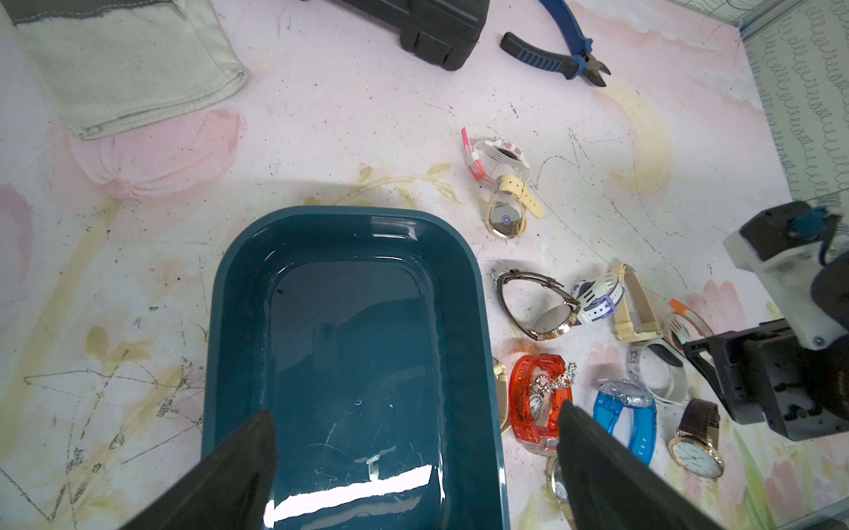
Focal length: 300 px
Question: From the tips of the fingers, how far is it to the dark brown leather strap located at <700, 422> in inches? Leave out the unit.
Answer: 13.9

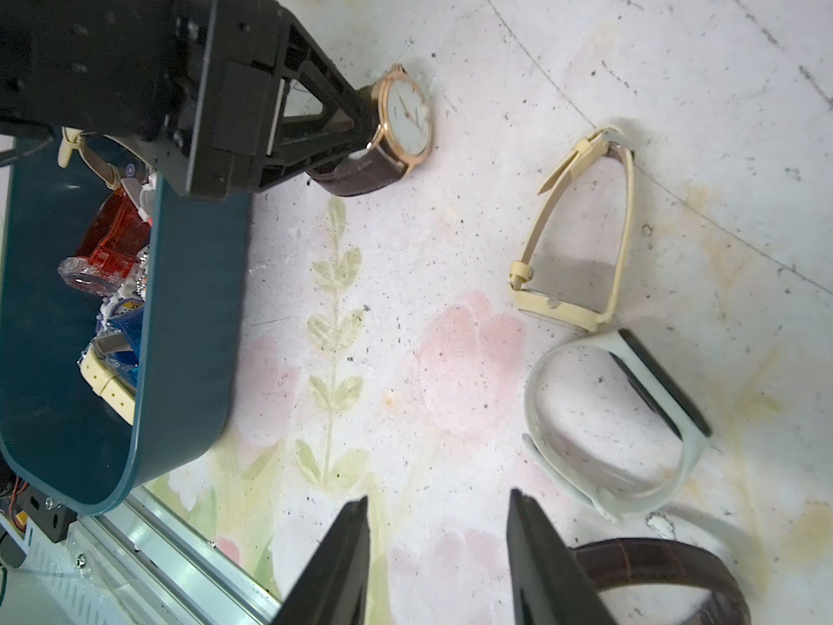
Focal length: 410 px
Question: From the tips of the fingers, how far is it to the brown-strapped watch located at <397, 149> in inches? Leave out the unit.
Answer: 6.0

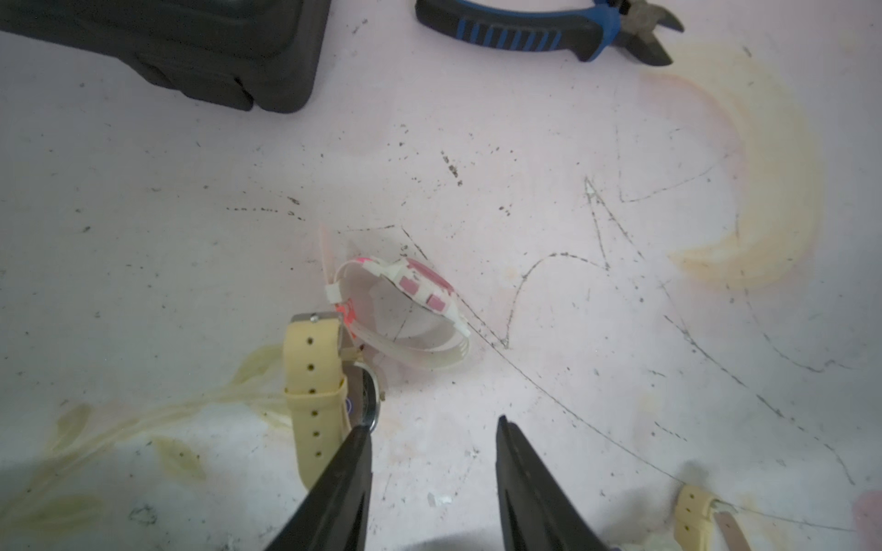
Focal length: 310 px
Question: From the tips of the fingers, how far is it to the beige watch located at <326, 408> in inches? Leave out the unit.
Answer: 1.4

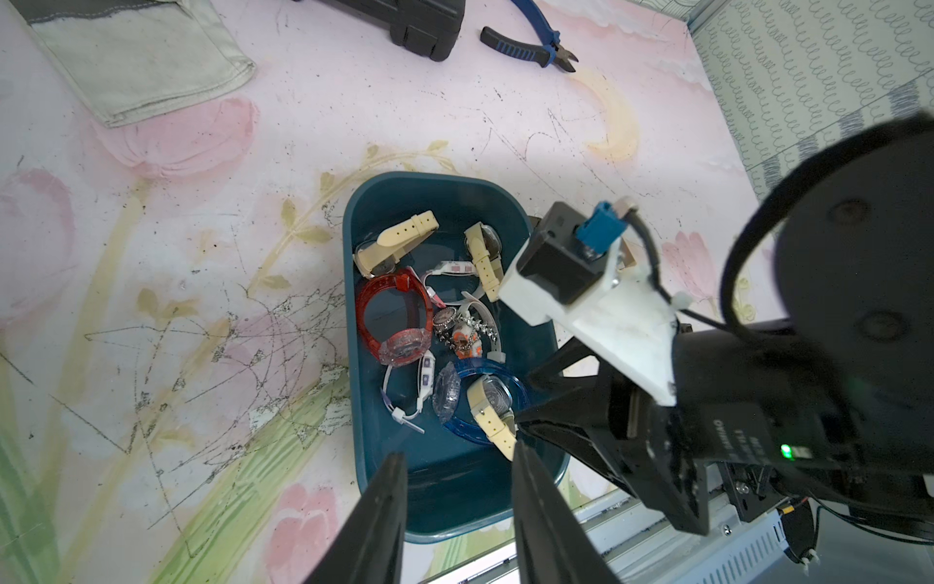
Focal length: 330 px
Question: From the tips of the fingers, how far is it to the red watch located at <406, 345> in inches? Leave out the unit.
Answer: 6.1

